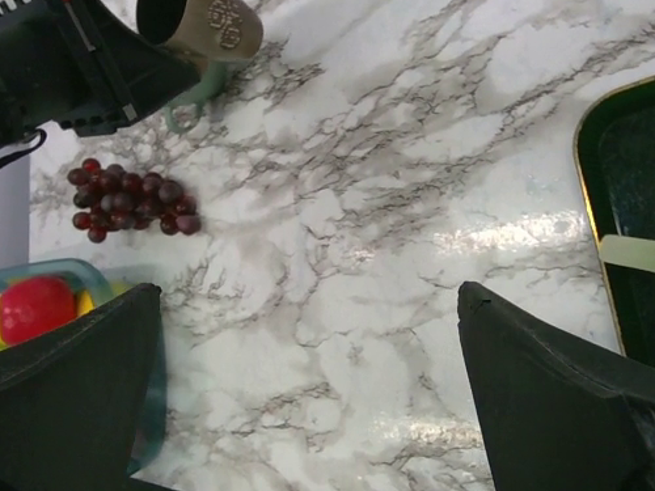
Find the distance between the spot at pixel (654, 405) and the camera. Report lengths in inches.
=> 2.4
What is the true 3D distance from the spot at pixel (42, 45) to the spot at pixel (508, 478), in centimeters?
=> 31.5
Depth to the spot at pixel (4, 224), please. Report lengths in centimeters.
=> 74.8
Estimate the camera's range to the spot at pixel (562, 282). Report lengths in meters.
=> 0.312
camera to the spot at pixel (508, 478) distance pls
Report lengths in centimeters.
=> 10.9
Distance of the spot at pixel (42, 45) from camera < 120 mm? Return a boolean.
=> False
